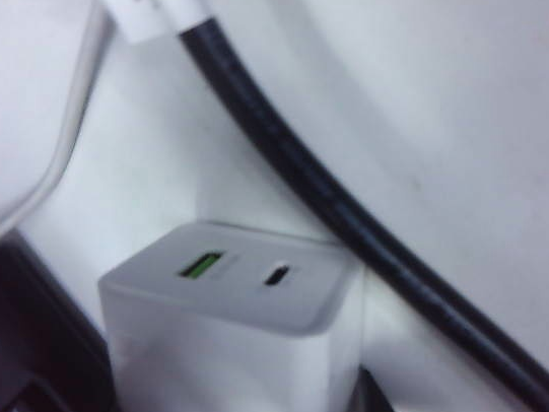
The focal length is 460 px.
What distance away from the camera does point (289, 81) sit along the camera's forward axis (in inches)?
3.47

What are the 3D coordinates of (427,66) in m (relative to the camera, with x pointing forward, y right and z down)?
(0.076, 0.026, -0.023)

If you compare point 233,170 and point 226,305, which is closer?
point 226,305

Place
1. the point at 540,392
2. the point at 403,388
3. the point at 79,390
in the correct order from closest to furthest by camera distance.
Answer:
the point at 540,392, the point at 403,388, the point at 79,390

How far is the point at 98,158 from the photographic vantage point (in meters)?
0.118

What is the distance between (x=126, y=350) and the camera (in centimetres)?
8.1

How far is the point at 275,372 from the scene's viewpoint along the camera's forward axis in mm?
70

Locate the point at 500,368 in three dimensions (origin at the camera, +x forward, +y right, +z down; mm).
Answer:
(73, 36, 26)

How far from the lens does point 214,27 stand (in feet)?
0.231

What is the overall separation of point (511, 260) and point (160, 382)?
0.065 meters

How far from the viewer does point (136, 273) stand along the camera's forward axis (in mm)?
83

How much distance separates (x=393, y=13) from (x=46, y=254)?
0.393 ft

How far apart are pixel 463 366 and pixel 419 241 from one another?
0.028 metres

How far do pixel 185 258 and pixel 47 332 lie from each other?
76mm

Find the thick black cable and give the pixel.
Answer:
(359, 220)

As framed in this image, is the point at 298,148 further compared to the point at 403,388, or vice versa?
the point at 403,388

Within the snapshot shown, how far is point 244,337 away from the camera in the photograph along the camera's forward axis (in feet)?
0.229

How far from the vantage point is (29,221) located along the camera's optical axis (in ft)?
0.458
